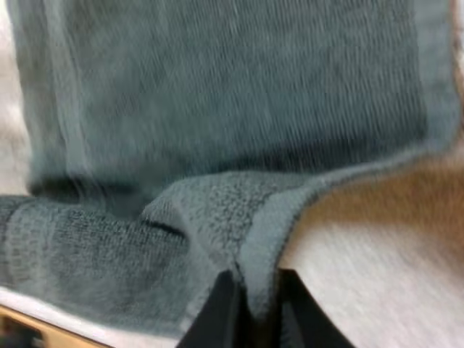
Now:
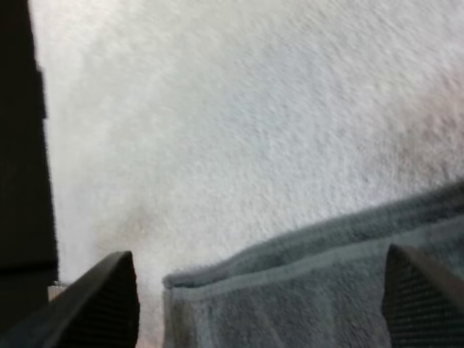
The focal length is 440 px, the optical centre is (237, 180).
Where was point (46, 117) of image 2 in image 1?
out of view
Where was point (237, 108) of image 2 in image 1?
out of view
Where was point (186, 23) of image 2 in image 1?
out of view
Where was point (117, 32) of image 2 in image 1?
out of view
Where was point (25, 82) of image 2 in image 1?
out of view
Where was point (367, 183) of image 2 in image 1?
out of view
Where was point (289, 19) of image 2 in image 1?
out of view
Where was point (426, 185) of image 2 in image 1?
out of view
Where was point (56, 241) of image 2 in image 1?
out of view
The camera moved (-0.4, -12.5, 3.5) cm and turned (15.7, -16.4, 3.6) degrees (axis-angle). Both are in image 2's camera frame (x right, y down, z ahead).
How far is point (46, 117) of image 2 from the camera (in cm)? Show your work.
Match in image 1: out of view, so can't triangulate
Depth by eye ≈ 58.7 cm
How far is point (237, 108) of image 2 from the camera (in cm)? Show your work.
Match in image 1: out of view, so can't triangulate
Depth by eye ≈ 27.3 cm
